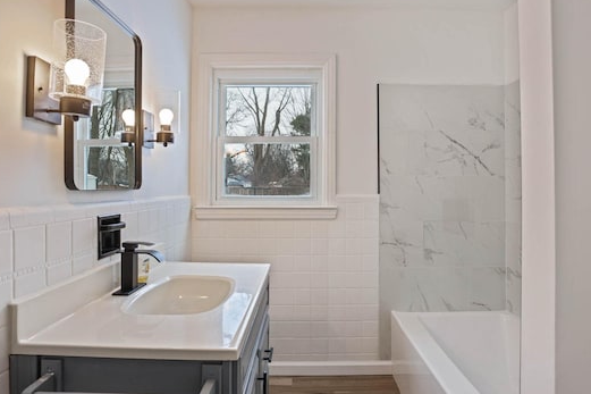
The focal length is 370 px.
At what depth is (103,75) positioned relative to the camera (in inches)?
49.1

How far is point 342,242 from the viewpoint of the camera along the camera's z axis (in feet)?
7.79

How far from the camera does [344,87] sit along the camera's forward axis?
93.0 inches

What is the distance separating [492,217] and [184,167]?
198 centimetres

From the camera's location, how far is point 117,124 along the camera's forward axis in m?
1.42

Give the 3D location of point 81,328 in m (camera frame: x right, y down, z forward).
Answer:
(-0.57, 0.35, 1.00)

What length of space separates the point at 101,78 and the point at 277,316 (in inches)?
69.6

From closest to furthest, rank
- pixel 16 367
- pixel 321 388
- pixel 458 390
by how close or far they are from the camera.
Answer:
pixel 16 367, pixel 458 390, pixel 321 388

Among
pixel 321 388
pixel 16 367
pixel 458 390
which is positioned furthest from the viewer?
pixel 321 388

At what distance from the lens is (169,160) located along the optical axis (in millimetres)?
2023

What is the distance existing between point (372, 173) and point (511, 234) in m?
0.96

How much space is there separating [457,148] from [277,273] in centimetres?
141

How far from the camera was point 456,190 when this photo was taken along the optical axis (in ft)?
7.67

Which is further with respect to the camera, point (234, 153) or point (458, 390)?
point (234, 153)

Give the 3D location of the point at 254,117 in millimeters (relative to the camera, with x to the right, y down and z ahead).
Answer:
(-273, -538, 2501)

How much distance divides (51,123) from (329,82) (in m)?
1.67

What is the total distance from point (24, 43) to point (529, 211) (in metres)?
1.30

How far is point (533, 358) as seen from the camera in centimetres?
79

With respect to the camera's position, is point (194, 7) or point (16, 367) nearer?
point (16, 367)

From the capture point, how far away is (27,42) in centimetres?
98

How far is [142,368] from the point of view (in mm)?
886

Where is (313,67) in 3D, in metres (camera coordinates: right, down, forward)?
(0.12, -0.84, 2.38)

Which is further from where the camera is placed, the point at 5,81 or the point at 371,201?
the point at 371,201
